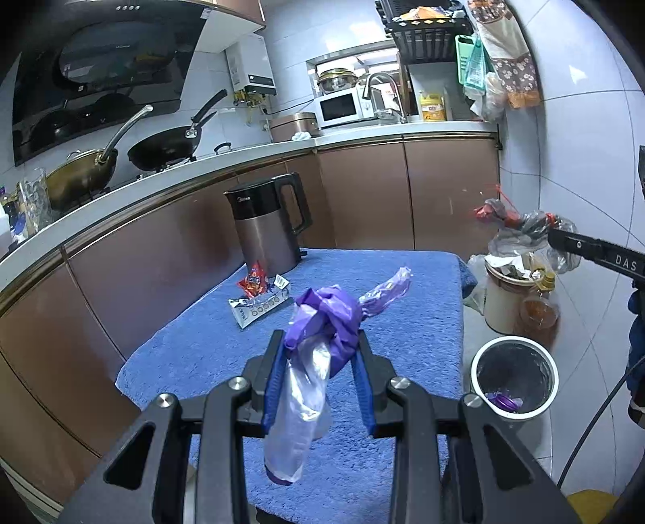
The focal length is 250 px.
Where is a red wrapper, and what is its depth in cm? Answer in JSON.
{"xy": [254, 282], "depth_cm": 52.9}
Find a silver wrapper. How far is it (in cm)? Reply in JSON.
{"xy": [258, 306], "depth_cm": 46.8}
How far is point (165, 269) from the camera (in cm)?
51.8
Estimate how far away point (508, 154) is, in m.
0.679
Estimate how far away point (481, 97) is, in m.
0.595
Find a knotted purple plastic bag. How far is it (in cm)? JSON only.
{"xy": [323, 323], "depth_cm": 11.0}
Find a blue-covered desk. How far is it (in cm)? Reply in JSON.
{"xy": [403, 323], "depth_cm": 37.7}
